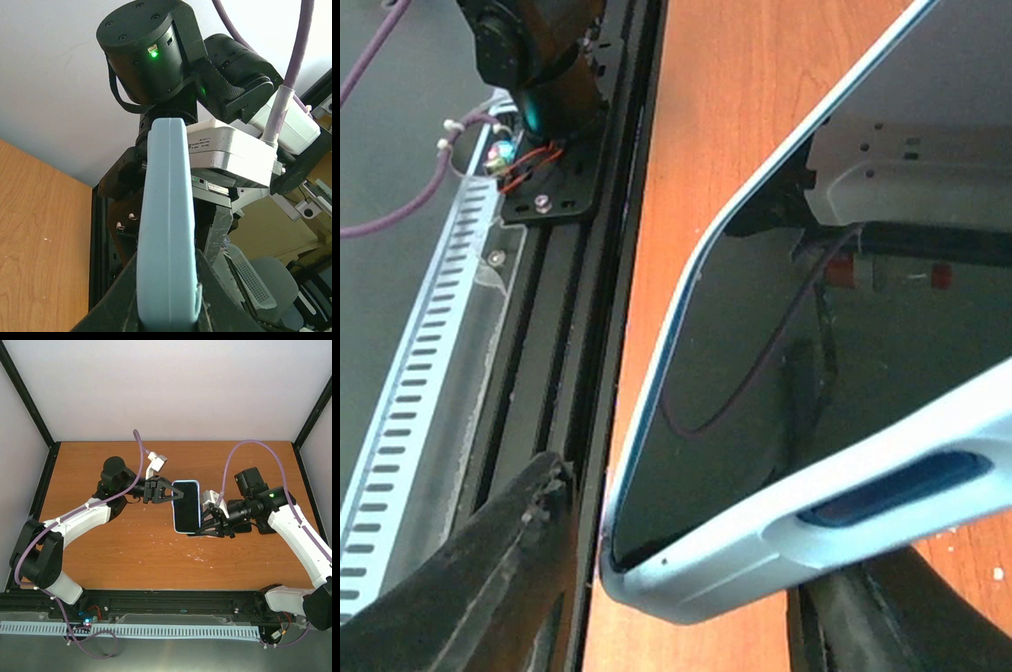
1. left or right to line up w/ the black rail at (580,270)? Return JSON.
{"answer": "left"}
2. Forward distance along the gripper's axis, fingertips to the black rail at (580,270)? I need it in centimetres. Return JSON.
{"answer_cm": 33.3}
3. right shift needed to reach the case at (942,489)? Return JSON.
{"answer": true}
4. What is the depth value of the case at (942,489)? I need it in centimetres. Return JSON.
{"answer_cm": 5.2}
